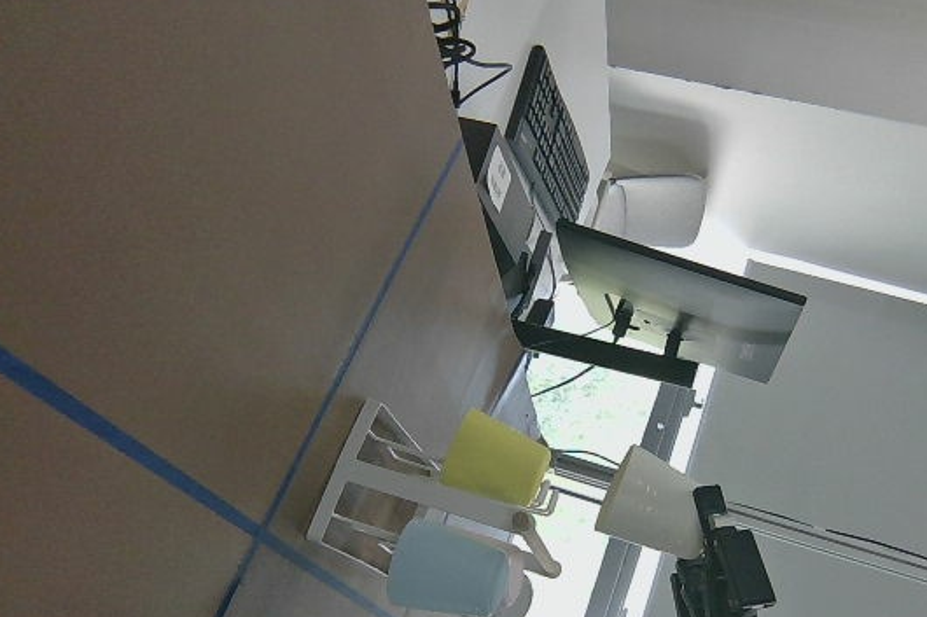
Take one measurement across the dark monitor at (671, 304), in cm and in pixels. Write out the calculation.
True span ≈ 31.2 cm
Endpoints: (570, 273), (786, 341)
Span in pixels = √((786 - 570)² + (341 - 273)²) = 226 px
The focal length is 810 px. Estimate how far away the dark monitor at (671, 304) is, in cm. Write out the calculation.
Depth = focal length × true span / span in pixels = 810 × 31.2 / 226 = 111.8 cm
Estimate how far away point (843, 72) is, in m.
2.142
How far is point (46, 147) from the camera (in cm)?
34.9
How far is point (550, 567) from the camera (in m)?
0.831
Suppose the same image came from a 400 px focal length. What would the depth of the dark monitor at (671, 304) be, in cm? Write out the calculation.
Depth = focal length × true span / span in pixels = 400 × 31.2 / 226 = 55.2 cm
